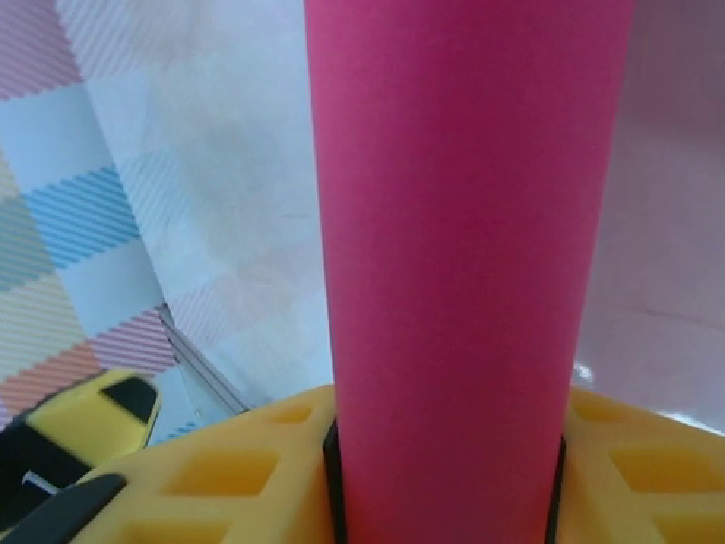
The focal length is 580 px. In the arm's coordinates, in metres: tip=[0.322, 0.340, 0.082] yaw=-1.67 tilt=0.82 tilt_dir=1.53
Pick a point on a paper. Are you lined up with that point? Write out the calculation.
Paper: pixel (469, 135)
Where the gripper would land if lowered vertically: (655, 245)
Gap right in the picture ≈ 0.016 m (measured parallel to the ground, though from here the point appears left of the landing spot)
Gap up in the picture ≈ 0.056 m
Picture right, in the arm's axes = (cos(yaw), sin(yaw)) = (cos(-1.67), sin(-1.67)) = (-0.099, -0.995)
Picture up, in the arm's axes = (-sin(yaw), cos(yaw)) = (0.995, -0.099)
Move = gap right × picture right + gap up × picture up = 0.016 × (-0.099, -0.995) + 0.056 × (0.995, -0.099) = (0.054, -0.021) m
Goal = tip + move = (0.322, 0.340) + (0.054, -0.021) = (0.376, 0.319) m
Distance to move = √(0.054² + (-0.021)²) = 0.058 m
Lined up (within 0.02 m)? 0.058 ≥ 0.02, so no
